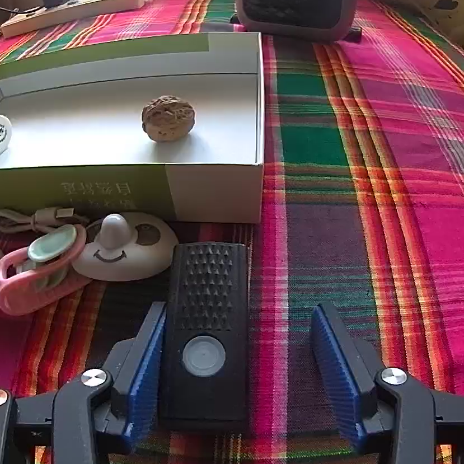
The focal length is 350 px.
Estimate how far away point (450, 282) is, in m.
0.13
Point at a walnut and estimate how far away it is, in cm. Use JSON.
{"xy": [168, 118], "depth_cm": 17.7}
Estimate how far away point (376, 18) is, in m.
0.38
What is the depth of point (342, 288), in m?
0.13
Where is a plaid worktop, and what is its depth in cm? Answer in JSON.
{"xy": [438, 212], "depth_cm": 15.8}
